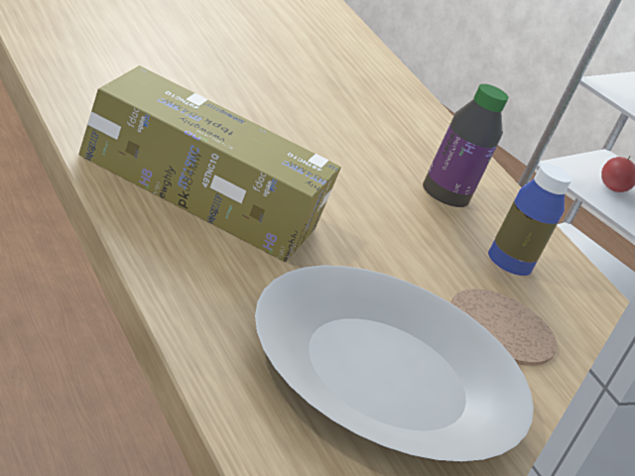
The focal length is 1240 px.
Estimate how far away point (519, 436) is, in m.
0.874
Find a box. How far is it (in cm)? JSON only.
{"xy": [208, 161], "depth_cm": 98.6}
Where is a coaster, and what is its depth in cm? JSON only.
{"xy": [510, 324], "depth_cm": 103.5}
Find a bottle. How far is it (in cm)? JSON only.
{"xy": [531, 221], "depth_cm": 109.5}
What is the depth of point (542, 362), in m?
1.005
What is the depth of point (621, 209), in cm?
228.8
